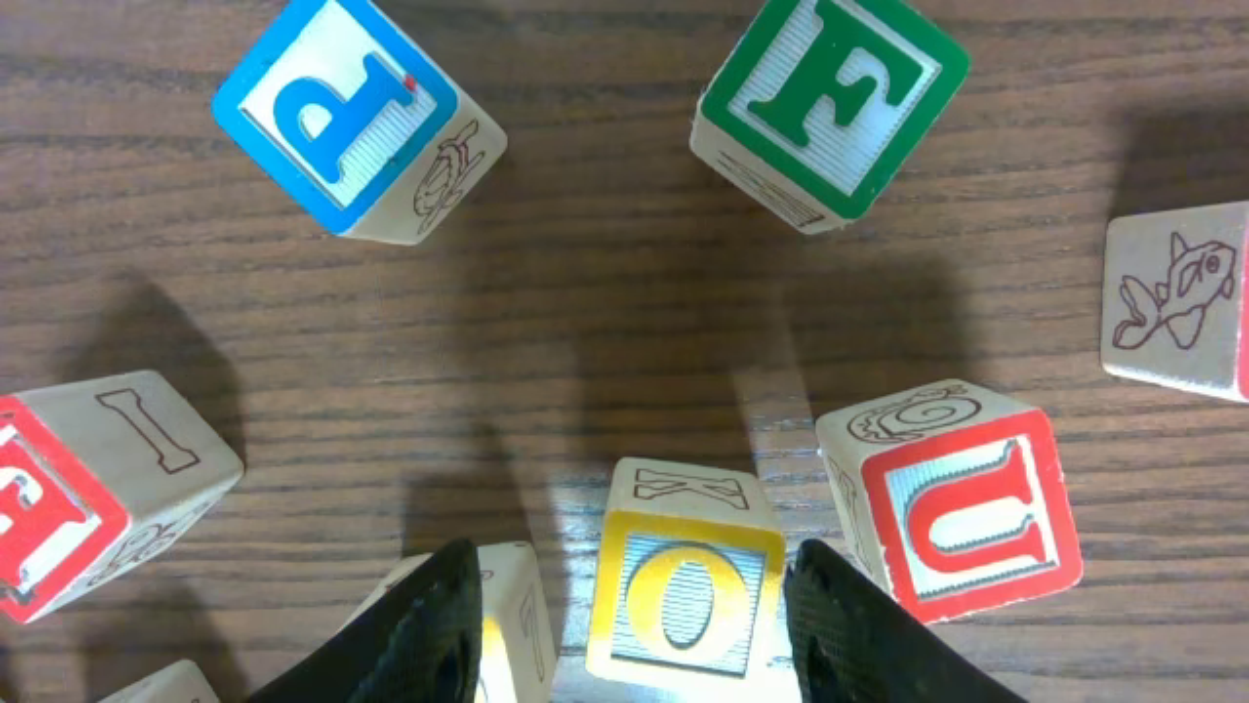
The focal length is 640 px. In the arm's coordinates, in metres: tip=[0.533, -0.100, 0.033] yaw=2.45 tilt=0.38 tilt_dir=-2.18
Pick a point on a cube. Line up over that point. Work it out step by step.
Cube: pixel (840, 79)
Where the gripper would land: (623, 563)
Offset right in the image ≈ 0.031 m
Offset up in the image ≈ 0.074 m
Image right, in the arm's axes = (cos(yaw), sin(yaw)) = (cos(2.45), sin(2.45)) = (-0.770, 0.638)
Image up, in the arm's axes = (-sin(yaw), cos(yaw)) = (-0.638, -0.770)
Move = offset right × image right + offset up × image up = 0.031 × (-0.770, 0.638) + 0.074 × (-0.638, -0.770) = (-0.071, -0.037) m
New position = tip + move = (0.533, -0.100) + (-0.071, -0.037) = (0.462, -0.137) m
Length of the move = √((-0.071)² + (-0.037)²) = 0.080 m
Already lined up (within 0.02 m)? 0.080 ≥ 0.02, so no
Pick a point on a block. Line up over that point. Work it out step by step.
Block: pixel (340, 106)
Where the gripper would land: (623, 563)
Offset right in the image ≈ -0.044 m
Offset up in the image ≈ 0.070 m
Image right, in the arm's axes = (cos(yaw), sin(yaw)) = (cos(2.45), sin(2.45)) = (-0.770, 0.638)
Image up, in the arm's axes = (-sin(yaw), cos(yaw)) = (-0.638, -0.770)
Move = offset right × image right + offset up × image up = -0.044 × (-0.770, 0.638) + 0.070 × (-0.638, -0.770) = (-0.011, -0.082) m
New position = tip + move = (0.533, -0.100) + (-0.011, -0.082) = (0.522, -0.182) m
Length of the move = √((-0.011)² + (-0.082)²) = 0.083 m
Already lined up (within 0.02 m)? 0.083 ≥ 0.02, so no
